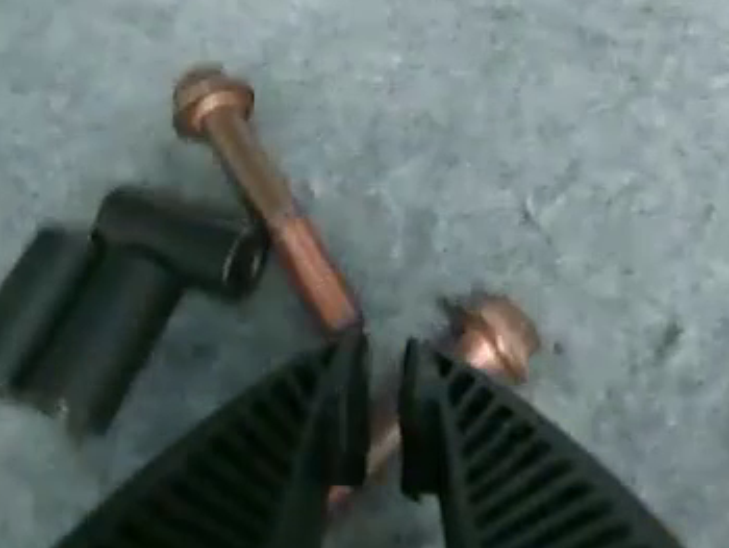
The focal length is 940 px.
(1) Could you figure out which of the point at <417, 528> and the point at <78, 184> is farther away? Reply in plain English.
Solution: Between the point at <417, 528> and the point at <78, 184>, the more distant from the lens is the point at <78, 184>.
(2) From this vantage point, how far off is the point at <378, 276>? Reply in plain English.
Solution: Relative to the camera, the point at <378, 276> sits at a depth of 20.7 cm.
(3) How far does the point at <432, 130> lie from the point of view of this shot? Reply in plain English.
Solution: The point at <432, 130> is at a depth of 22.5 cm.
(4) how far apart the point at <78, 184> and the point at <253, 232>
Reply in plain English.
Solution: The point at <253, 232> lies at a distance from the point at <78, 184> of about 5.3 cm.
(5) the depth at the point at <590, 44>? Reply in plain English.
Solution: The point at <590, 44> lies at roughly 23.3 cm from the camera.
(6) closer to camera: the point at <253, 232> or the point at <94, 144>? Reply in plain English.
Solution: In this photo, of the point at <253, 232> and the point at <94, 144>, the one closer to the camera is the point at <253, 232>.
